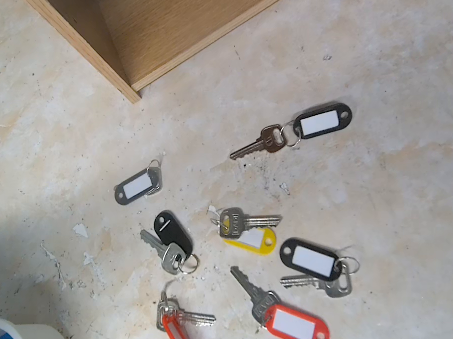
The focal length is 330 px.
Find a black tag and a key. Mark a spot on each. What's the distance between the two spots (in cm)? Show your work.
Black tag: at (168, 229), depth ≈ 31.1 cm
Key: at (271, 140), depth ≈ 30.4 cm
Offset across the image ≈ 12.1 cm
Depth offset = 31.1 - 30.4 = 0.7 cm
Straight-line distance = √(offset across the image² + depth offset²) = √(12.1² + 0.7²) = 12.1 cm
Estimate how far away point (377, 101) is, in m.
0.285
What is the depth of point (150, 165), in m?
0.337
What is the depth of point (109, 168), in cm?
35.2
